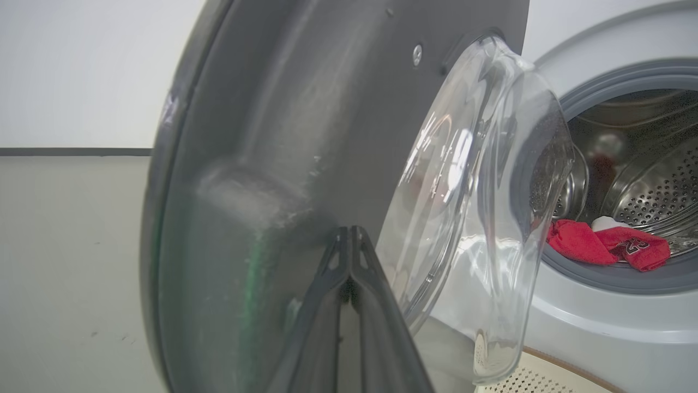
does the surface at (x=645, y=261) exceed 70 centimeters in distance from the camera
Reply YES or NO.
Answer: NO
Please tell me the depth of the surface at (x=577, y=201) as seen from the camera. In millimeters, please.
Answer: 688 millimeters
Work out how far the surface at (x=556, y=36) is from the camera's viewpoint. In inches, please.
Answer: 13.2 inches
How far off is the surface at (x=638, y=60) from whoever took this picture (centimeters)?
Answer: 30.8 centimeters
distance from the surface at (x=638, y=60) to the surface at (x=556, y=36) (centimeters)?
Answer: 10.2 centimeters
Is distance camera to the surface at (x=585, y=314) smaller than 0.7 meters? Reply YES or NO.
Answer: YES
